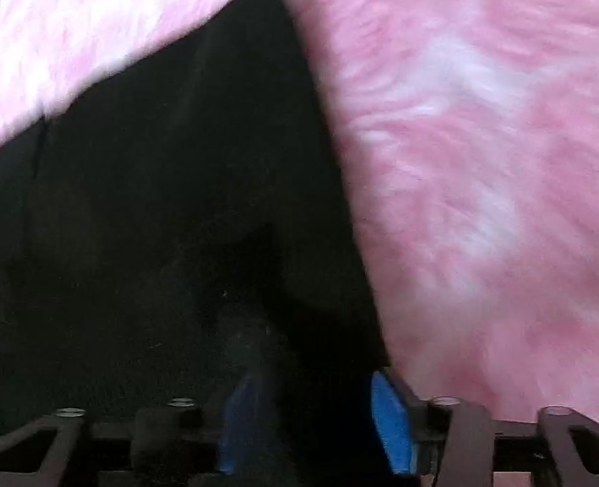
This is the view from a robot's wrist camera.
Operator: What's the distance from my viewpoint to the pink blanket seen at x=580, y=162? Round it.
Robot: 19cm
Operator: what is distance of the surface at x=122, y=63 to the camera
Round it.
Robot: 35cm
Operator: What's the distance to the surface at x=190, y=357 from the camera position? Round it.
Robot: 18cm
